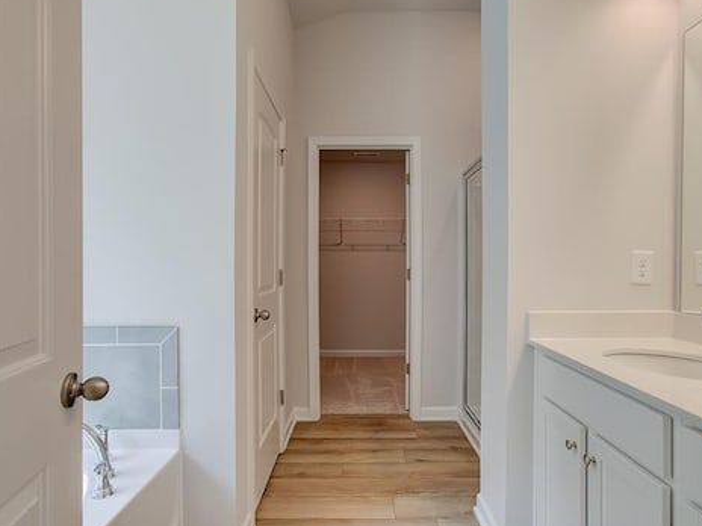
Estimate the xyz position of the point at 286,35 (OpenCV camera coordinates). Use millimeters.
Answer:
(-408, -1451, 2801)

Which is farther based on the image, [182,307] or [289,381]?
[289,381]

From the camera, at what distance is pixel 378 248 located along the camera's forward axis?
5434mm

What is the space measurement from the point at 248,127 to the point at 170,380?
104 centimetres

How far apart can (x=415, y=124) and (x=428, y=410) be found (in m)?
2.05

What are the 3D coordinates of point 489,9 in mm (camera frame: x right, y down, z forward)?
(578, -1055, 1812)

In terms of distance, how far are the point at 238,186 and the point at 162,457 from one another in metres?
1.02

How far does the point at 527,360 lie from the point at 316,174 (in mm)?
2030

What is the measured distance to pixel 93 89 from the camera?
5.28 feet

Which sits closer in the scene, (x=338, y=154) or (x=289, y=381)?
(x=289, y=381)

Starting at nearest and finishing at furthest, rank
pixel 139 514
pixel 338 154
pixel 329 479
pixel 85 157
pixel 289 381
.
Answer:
pixel 139 514, pixel 85 157, pixel 329 479, pixel 289 381, pixel 338 154

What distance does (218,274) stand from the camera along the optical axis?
1607 mm

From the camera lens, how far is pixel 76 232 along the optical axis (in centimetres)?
78

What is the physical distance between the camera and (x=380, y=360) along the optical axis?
5.18 m

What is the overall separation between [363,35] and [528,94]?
75.4 inches

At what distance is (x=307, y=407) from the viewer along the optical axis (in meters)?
3.12

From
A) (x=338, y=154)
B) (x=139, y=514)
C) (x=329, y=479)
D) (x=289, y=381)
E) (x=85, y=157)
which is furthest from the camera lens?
(x=338, y=154)

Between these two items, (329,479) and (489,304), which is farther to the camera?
(329,479)

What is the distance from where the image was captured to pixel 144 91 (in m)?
1.61

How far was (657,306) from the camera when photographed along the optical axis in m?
1.61

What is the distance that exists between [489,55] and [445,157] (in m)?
1.30

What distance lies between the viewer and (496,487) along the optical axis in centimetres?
171

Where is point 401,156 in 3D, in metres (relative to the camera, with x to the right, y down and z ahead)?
(0.61, -1.27, 5.21)
